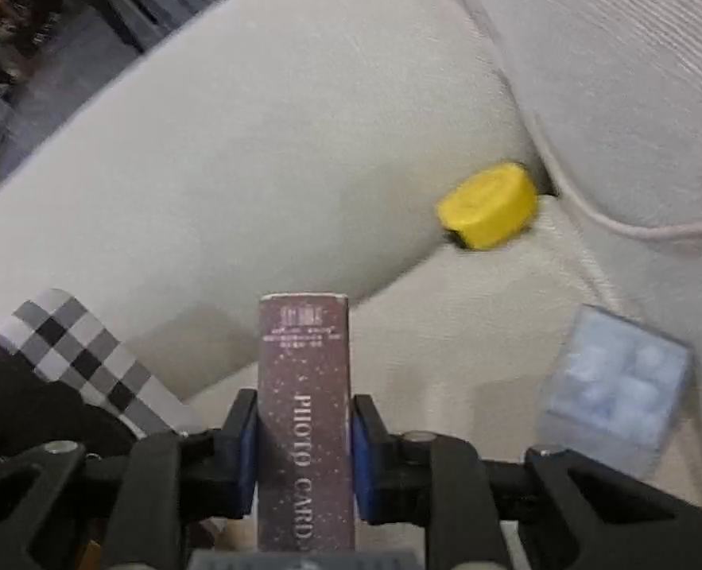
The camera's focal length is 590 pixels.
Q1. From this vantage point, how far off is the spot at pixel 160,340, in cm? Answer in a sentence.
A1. The spot at pixel 160,340 has a depth from the camera of 39.6 cm.

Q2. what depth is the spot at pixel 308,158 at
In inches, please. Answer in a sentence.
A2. The range from the camera to the spot at pixel 308,158 is 14.2 in.

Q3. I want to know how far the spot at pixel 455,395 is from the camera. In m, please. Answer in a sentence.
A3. The z-distance from the camera to the spot at pixel 455,395 is 0.274 m.

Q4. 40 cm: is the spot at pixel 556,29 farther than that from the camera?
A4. no

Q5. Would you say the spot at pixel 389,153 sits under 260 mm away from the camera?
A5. no

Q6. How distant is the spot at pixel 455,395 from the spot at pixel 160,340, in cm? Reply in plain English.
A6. Straight-line distance, the spot at pixel 160,340 to the spot at pixel 455,395: 21.8 cm.

